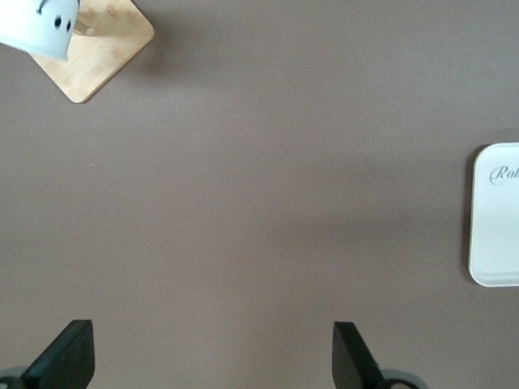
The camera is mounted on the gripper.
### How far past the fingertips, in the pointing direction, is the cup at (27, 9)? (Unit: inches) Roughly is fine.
6

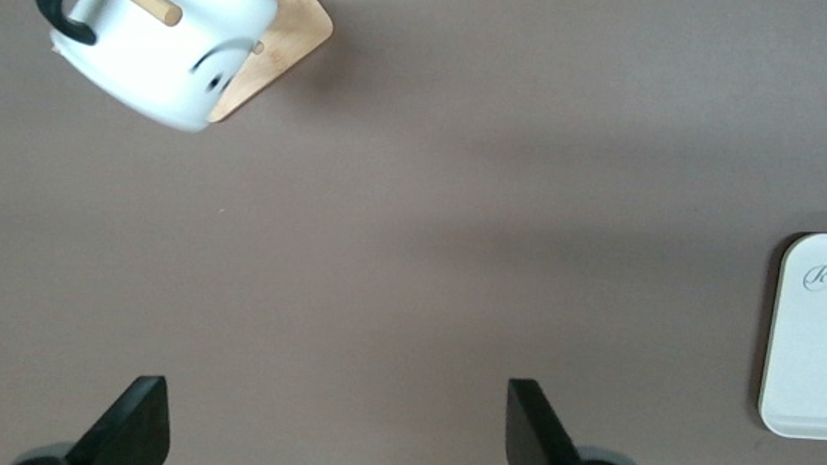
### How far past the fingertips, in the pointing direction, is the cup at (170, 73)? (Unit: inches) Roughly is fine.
5

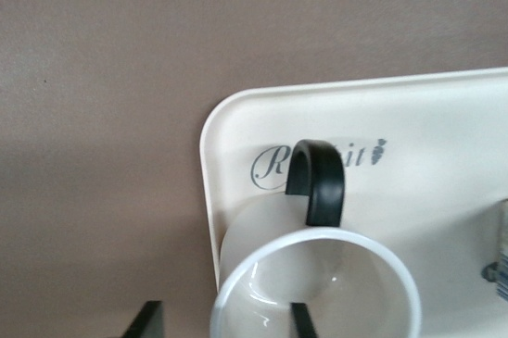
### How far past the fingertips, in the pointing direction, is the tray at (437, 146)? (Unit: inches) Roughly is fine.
3

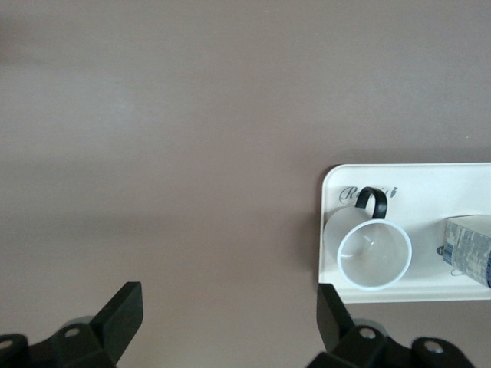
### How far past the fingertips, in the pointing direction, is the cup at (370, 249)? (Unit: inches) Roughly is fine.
11

